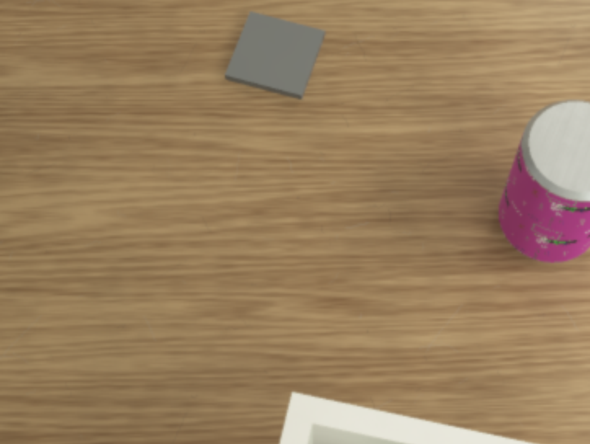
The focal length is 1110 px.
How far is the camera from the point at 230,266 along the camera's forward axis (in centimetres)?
79.2

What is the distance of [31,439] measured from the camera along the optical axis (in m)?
0.743

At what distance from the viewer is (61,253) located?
31.46 inches

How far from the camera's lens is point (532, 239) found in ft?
2.494
